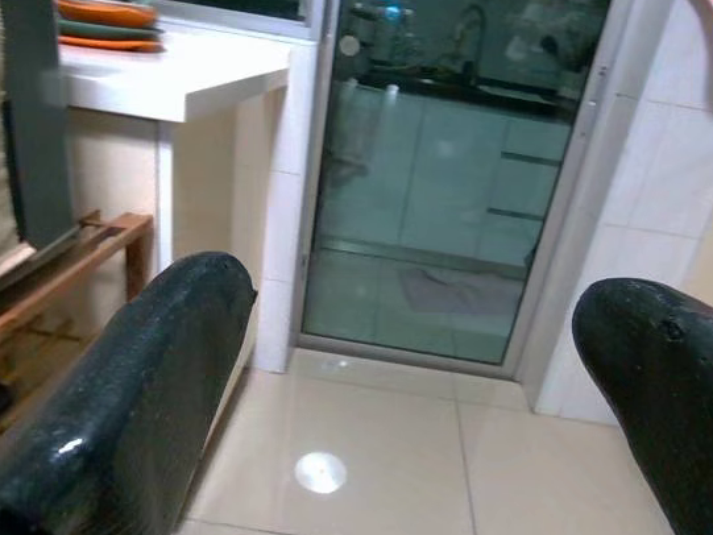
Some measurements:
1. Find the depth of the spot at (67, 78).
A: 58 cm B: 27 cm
A
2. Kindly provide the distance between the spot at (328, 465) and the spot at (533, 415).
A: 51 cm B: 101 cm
A
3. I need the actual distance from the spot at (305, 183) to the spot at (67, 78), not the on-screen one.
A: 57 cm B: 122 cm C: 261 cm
A
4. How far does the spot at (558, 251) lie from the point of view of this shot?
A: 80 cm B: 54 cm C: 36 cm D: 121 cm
D
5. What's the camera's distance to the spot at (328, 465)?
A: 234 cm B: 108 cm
B
